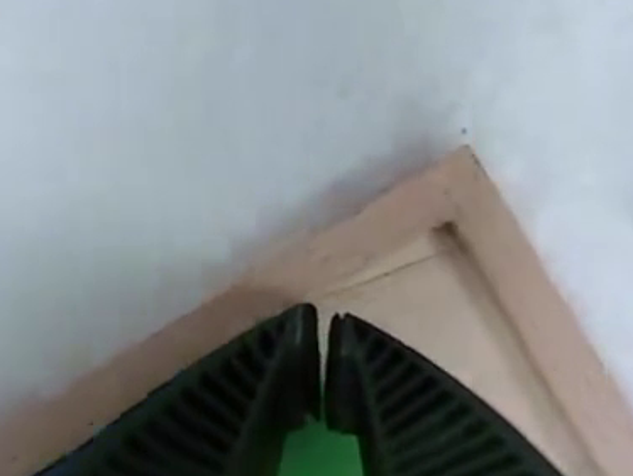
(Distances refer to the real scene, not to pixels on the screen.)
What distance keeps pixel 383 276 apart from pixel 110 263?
4.9cm

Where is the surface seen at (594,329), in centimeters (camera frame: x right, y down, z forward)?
(5.1, 1.7, 13.8)

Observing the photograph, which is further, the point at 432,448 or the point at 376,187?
the point at 376,187

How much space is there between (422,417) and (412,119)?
0.060 meters

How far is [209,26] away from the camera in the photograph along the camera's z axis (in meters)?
0.138

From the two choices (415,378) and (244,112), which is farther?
(244,112)

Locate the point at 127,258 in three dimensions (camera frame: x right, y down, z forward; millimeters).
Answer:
(-34, 4, 138)

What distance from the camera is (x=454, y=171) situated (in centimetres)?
13.2

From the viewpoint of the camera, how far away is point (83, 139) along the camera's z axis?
13.8 cm

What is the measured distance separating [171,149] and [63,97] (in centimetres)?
2.1

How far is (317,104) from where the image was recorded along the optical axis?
0.454 ft

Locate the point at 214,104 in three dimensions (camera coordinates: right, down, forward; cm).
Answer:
(-1.9, -2.4, 13.8)

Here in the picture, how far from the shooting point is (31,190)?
138 mm

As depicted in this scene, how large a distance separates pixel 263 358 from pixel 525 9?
0.080 meters

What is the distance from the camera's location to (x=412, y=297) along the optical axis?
13.7 centimetres

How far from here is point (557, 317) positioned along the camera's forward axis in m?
0.134

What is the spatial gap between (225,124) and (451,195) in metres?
0.043

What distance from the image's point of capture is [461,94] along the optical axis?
13.8 cm

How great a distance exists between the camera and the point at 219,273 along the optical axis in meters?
0.138

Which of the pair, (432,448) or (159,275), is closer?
(432,448)
